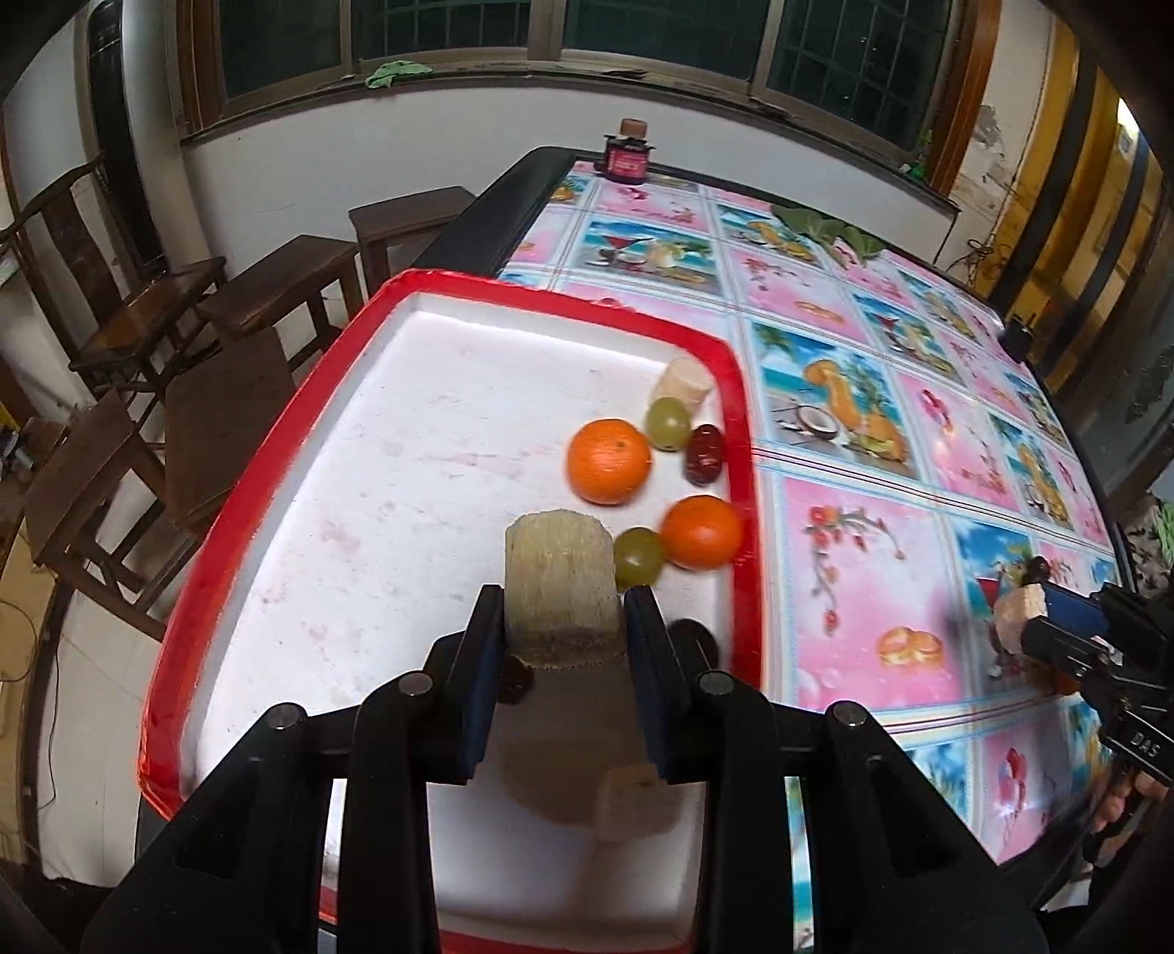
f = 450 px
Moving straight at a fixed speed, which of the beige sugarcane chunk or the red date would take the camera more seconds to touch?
the red date
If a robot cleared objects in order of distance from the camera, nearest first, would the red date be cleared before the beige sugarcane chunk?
no
